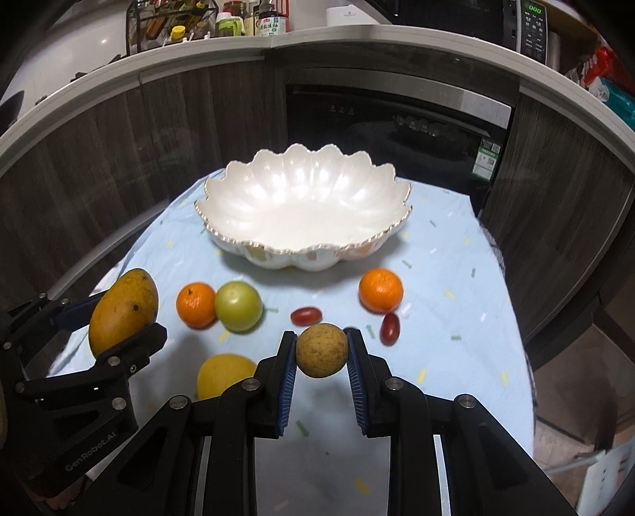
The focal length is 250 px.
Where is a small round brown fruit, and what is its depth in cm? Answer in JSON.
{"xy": [322, 349], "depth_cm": 10.3}
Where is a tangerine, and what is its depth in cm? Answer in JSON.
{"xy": [196, 304], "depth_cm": 21.2}
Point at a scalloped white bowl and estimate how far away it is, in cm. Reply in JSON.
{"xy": [237, 190], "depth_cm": 35.1}
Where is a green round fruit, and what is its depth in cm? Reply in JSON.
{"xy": [239, 305], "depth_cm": 20.9}
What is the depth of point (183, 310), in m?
0.210
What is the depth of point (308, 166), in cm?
39.7
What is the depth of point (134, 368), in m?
0.092
